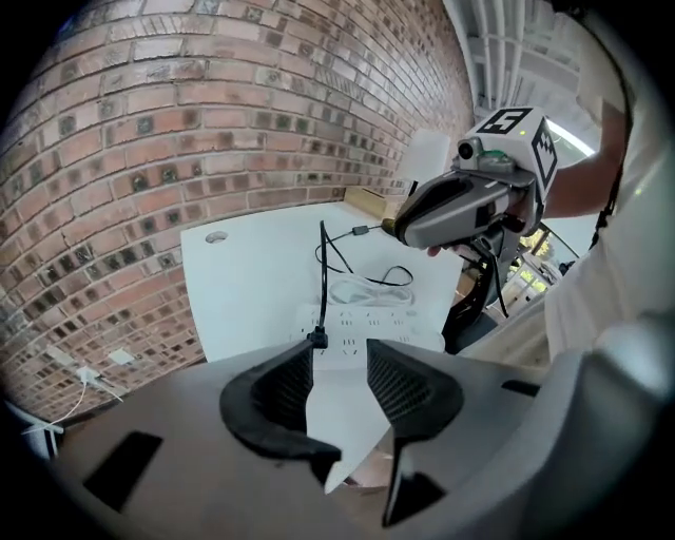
Can you estimate how far the counter at (253, 275) is from the spot at (417, 314)? Use inches. No need to be exact. Digits only.
Answer:
12
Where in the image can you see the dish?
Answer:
Not found
Can you tell if the power strip is closer to the camera than the spot at (430, 236)?
Answer:
No
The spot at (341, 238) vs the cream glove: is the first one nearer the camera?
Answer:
No cream glove in this image
What depth does the camera see the spot at (468, 232) at? Use inches. No need to be exact. Digits only.
Answer:
4
